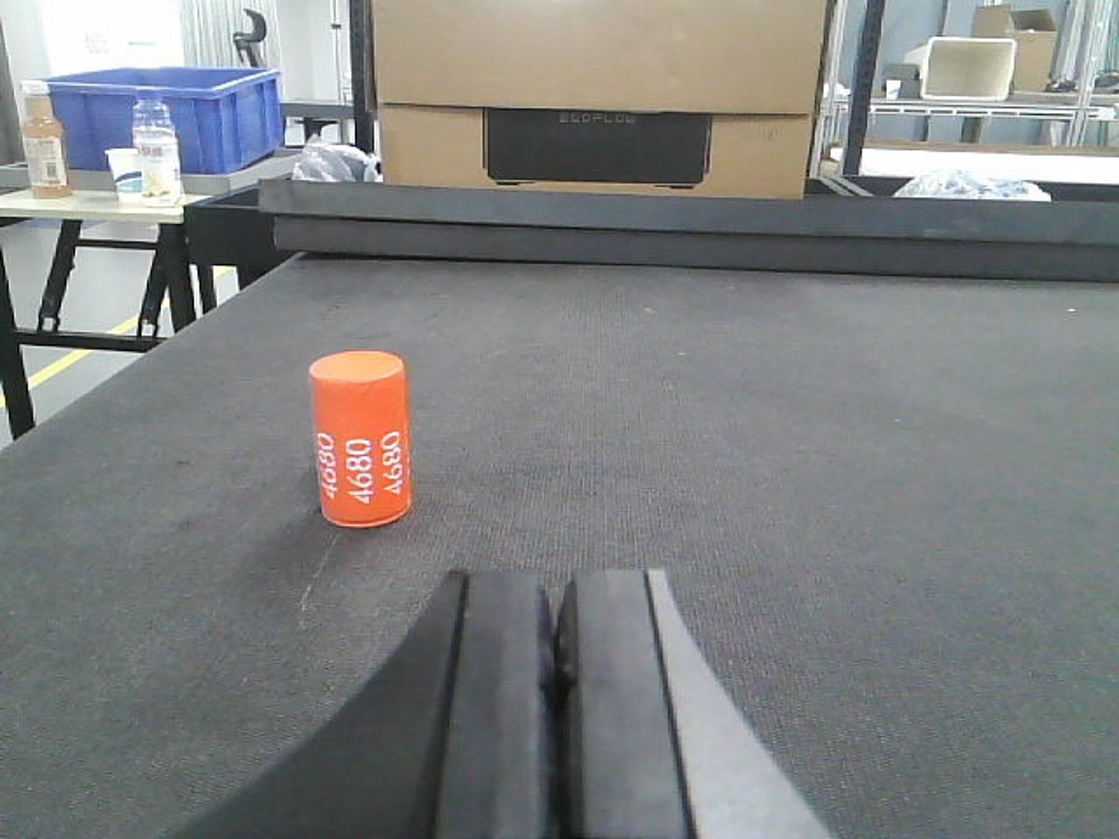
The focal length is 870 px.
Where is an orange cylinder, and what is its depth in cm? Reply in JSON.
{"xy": [357, 437], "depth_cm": 41.6}
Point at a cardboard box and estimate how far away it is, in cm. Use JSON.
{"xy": [595, 88], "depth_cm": 90.7}
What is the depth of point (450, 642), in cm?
9.3
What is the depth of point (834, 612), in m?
0.379
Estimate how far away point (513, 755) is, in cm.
7.6
